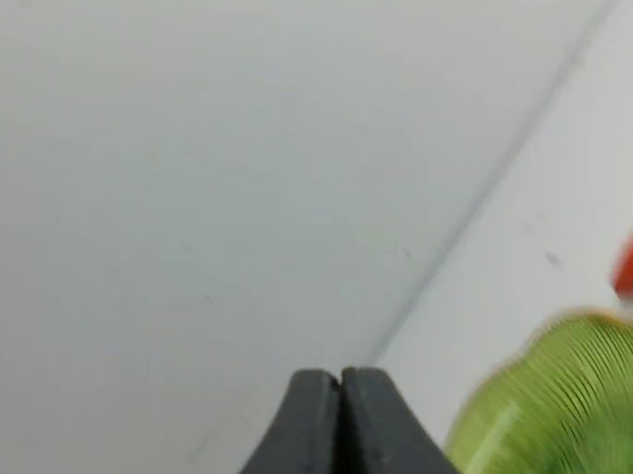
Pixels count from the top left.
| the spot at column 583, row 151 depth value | 57.5 cm. |
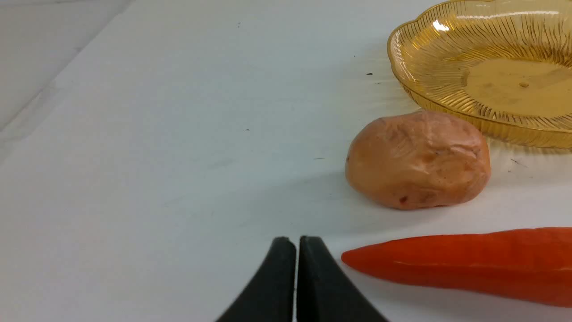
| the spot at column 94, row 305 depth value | 26.2 cm. |
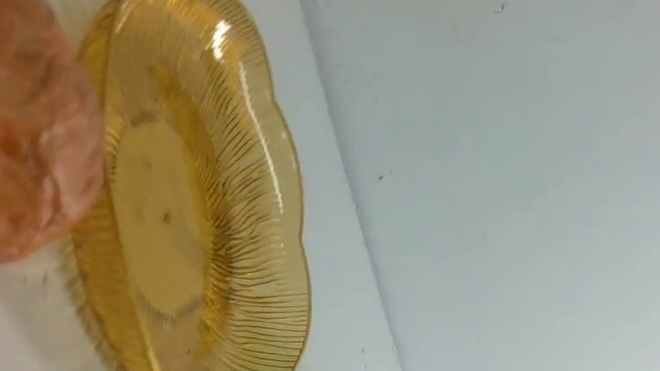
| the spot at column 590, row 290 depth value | 82.5 cm. |
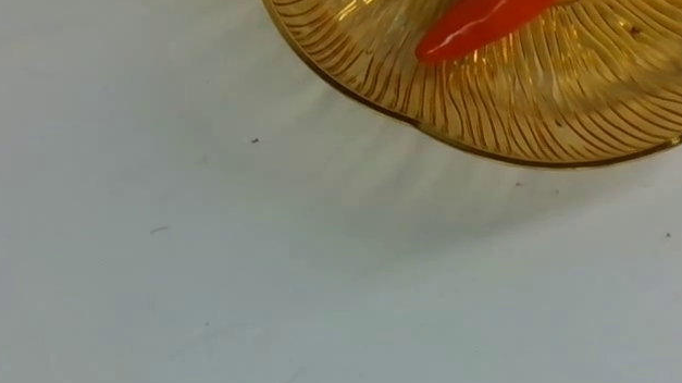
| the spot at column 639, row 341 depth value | 37.6 cm. |
